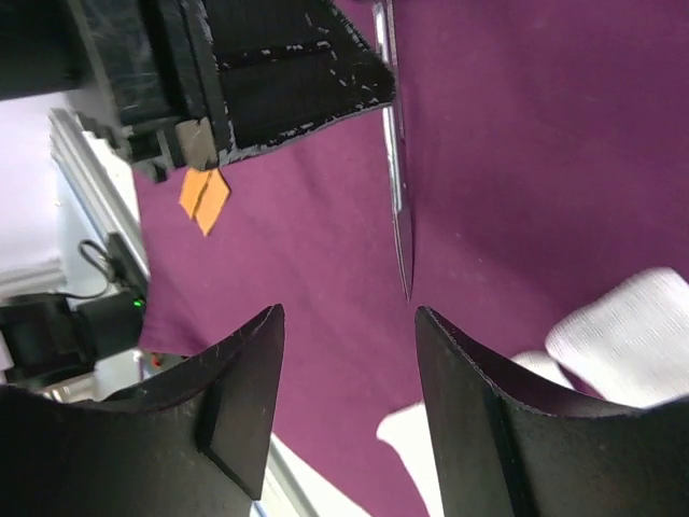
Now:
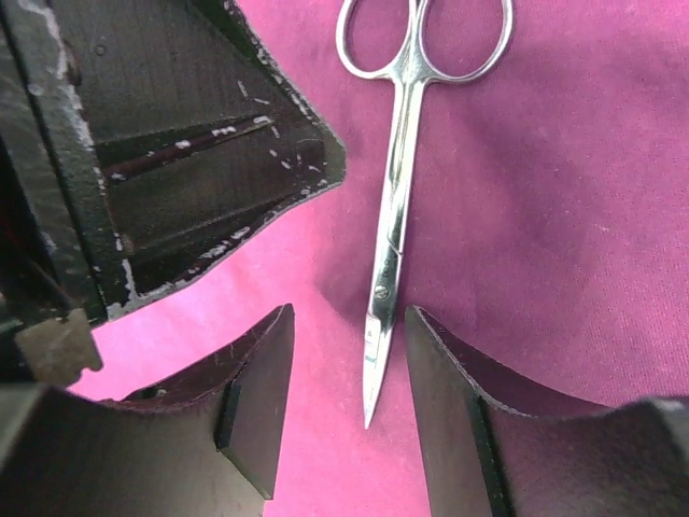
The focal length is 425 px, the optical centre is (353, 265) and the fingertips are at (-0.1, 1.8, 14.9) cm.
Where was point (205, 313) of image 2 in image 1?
[284, 221]
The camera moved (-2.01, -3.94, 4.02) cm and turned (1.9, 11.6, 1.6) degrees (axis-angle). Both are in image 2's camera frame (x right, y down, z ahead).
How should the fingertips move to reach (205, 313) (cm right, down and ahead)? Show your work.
In image 1: (284, 221)
Lens distortion: small
Corrected for the turn = (284, 221) rotated by (-1.9, -11.6, -1.6) degrees = (191, 236)
Parallax in y = 236 - 313 = -77 px
Pixels from centre = 236 - 265 = -29 px
Depth = (focal length · move down - pixels from centre · move ahead) / parallax = (425 · (-3.94) - (-29) · 4.02) / (-77) = (-1674.5 - (-116.58)) / (-77) = -1557.92 / (-77) = 20.2 cm
Right of the camera = (x - centre x) · depth / focal length = (205 - 353) · 20.2 / 425 = -7.0 cm
Down from the camera = (y - centre y) · depth / focal length = (313 - 265) · 20.2 / 425 = 2.3 cm
Offset = (right, down, depth) - fingertips = (-7.0, 2.3, 20.2) - (-0.1, 1.8, 14.9) = (-6.9, 0.5, 5.3) cm
Would closing now pinch that exact spot? no
